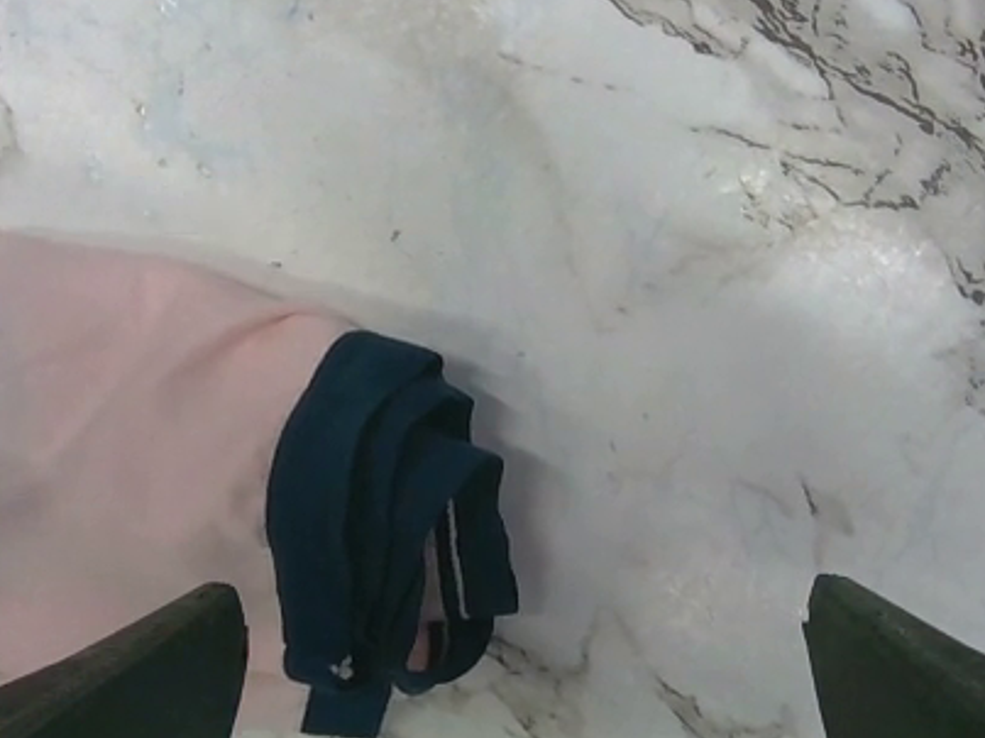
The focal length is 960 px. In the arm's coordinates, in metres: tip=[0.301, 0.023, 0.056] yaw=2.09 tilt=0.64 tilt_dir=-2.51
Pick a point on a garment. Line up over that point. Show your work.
Garment: at (30, 431)
Going straight down, the gripper lands at: (549, 521)
Offset right in the picture ≈ -0.101 m
Offset up in the picture ≈ 0.019 m
Picture right, in the arm's axes = (cos(yaw), sin(yaw)) = (cos(2.09), sin(2.09)) = (-0.496, 0.868)
Picture up, in the arm's axes = (-sin(yaw), cos(yaw)) = (-0.868, -0.496)
Move = offset right × picture right + offset up × picture up = -0.101 × (-0.496, 0.868) + 0.019 × (-0.868, -0.496) = (0.034, -0.097) m
Goal = tip + move = (0.301, 0.023) + (0.034, -0.097) = (0.335, -0.074) m
Length of the move = √(0.034² + (-0.097)²) = 0.103 m
Lined up to begin with (within 0.02 m)? 0.103 ≥ 0.02, so no
